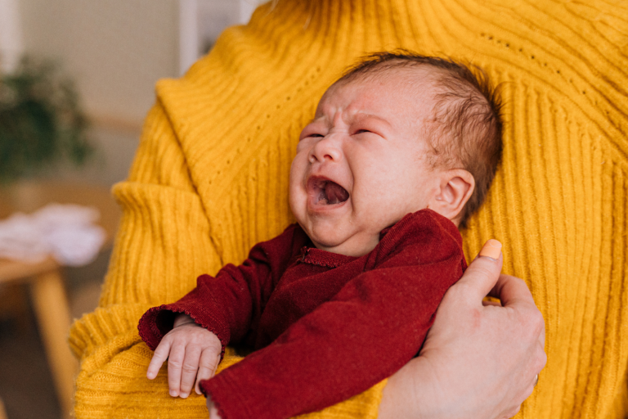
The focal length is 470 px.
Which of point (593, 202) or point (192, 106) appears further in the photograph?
point (192, 106)

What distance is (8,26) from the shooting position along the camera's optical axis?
4.10 meters

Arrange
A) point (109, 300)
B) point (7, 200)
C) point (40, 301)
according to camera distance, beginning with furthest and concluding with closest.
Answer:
point (7, 200), point (40, 301), point (109, 300)

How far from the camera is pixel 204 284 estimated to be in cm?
87

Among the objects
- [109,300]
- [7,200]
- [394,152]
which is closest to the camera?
[394,152]

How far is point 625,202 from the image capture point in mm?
852

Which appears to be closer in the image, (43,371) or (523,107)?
(523,107)

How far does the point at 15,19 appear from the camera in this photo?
411cm

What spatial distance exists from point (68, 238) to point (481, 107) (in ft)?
6.82

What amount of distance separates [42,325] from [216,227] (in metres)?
1.73

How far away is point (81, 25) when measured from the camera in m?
3.56

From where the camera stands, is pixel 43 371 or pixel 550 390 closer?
pixel 550 390

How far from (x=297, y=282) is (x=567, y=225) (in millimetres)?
506

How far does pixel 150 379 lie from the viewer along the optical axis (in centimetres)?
75

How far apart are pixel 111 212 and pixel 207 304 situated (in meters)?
2.14

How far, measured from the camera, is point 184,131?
107 centimetres

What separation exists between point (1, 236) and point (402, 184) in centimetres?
217

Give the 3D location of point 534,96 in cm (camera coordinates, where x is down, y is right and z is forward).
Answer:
(-22, 44, 93)

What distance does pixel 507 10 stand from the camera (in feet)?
3.32

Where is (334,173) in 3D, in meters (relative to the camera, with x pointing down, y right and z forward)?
(-0.06, 0.04, 0.85)

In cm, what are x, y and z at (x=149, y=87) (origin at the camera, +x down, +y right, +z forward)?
(-83, -112, 321)

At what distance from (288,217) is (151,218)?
30 centimetres

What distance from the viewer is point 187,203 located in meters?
1.03
